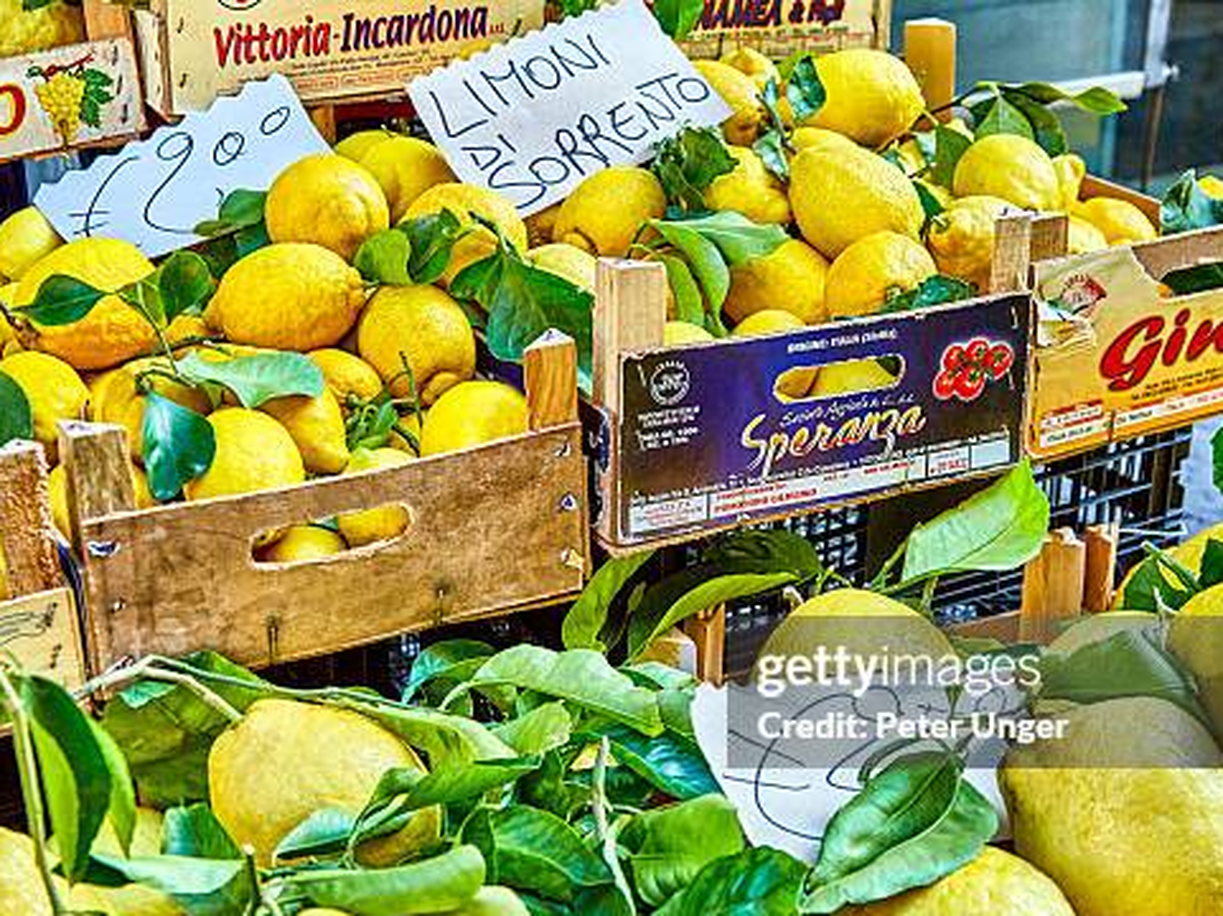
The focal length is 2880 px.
1. gripper aperture needed for the yellow lemon located at x=288, y=298, in m? Use a full sentence.
Measured across, the yellow lemon located at x=288, y=298 comes to 0.06 metres.
2. Figure out the length of the yellow lemon located at x=288, y=298. In m, please. Use a full sentence.
Judging from the image, the yellow lemon located at x=288, y=298 is about 0.09 metres long.
3. For the log: distance between the wooden crate located at x=344, y=596 and the yellow lemon located at x=288, y=298, in m? Use a full sentence.
A string stretched from the wooden crate located at x=344, y=596 to the yellow lemon located at x=288, y=298 would measure 0.23 metres.
4. Checking: how far is the wooden crate located at x=344, y=596 from my camera right now, in m? Use a full sentence.
The camera is separated from the wooden crate located at x=344, y=596 by 1.57 metres.
